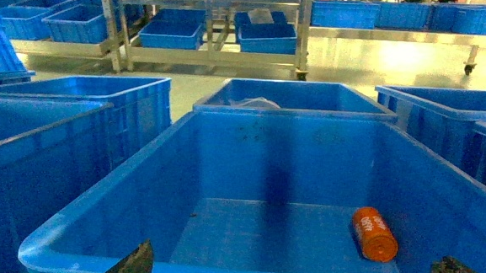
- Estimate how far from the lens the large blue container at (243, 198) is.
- around 60.0 cm
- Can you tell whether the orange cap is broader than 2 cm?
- yes
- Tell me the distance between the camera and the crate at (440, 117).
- around 62.9 cm
